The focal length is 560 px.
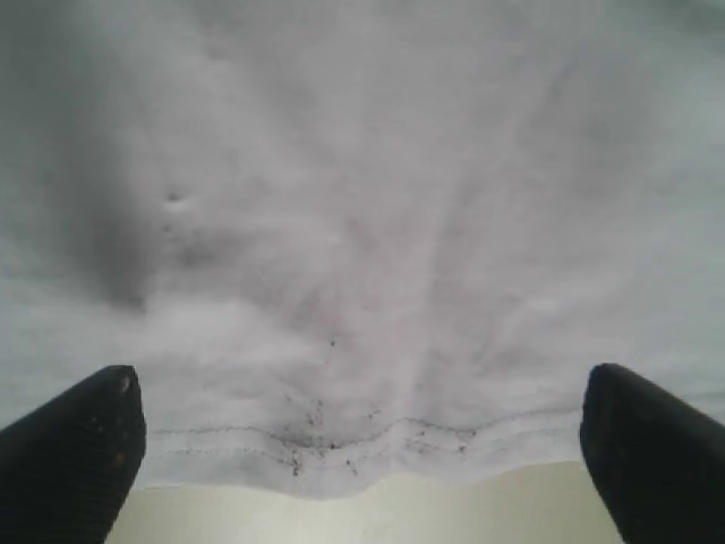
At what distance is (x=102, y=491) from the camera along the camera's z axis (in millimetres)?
103

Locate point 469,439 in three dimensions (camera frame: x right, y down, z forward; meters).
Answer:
(0.033, 0.057, 0.169)

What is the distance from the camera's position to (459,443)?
17.0 centimetres

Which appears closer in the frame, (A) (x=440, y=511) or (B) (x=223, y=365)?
(B) (x=223, y=365)

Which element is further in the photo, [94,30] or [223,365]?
[223,365]

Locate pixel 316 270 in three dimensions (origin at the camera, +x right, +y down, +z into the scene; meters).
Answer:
(-0.011, 0.005, 0.136)

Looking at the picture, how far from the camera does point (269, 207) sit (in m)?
0.128

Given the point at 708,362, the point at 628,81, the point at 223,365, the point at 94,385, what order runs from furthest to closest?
the point at 708,362, the point at 223,365, the point at 628,81, the point at 94,385

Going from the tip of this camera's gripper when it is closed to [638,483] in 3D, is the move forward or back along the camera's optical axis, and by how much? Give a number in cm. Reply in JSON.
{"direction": "back", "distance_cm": 2.0}

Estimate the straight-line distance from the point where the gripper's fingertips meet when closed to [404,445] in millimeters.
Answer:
54

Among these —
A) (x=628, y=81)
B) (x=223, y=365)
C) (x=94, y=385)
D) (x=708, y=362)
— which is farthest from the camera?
(x=708, y=362)

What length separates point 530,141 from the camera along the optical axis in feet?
0.421

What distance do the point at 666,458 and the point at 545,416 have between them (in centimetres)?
7.9

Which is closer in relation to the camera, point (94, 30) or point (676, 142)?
point (94, 30)

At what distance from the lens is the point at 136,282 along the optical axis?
132 millimetres

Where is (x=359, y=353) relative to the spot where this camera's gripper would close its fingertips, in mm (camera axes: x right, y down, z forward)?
(-2, -6, 29)

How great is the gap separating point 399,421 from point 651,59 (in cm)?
11.2

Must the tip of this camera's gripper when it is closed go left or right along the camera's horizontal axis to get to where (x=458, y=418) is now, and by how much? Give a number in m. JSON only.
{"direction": "right", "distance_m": 0.027}

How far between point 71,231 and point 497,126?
9.7cm

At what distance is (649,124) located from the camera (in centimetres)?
13.0

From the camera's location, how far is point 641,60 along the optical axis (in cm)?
12.3

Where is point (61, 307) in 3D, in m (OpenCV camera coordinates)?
(-0.070, 0.013, 0.132)

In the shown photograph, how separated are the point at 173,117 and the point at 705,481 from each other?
0.113m

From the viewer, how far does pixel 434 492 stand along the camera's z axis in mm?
178

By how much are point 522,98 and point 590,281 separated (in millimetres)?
55

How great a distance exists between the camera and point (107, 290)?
0.131 meters

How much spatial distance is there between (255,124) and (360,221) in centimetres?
3.3
